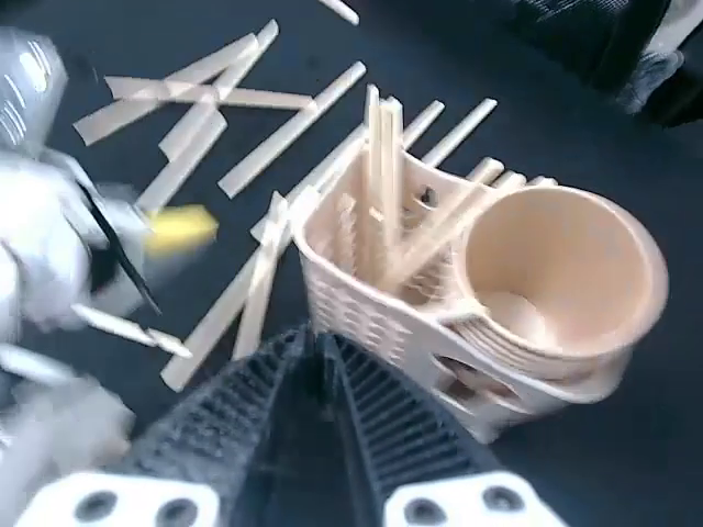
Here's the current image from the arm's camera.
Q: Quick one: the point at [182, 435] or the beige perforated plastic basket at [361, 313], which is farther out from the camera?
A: The beige perforated plastic basket at [361, 313].
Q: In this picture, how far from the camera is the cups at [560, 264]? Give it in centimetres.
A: About 24.8 cm.
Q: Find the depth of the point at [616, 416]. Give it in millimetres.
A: About 338 mm.
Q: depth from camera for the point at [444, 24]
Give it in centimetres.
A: About 49.9 cm.
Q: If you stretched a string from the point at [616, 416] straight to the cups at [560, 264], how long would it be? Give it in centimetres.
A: About 15.7 cm.
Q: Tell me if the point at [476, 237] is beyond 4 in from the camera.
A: Yes.
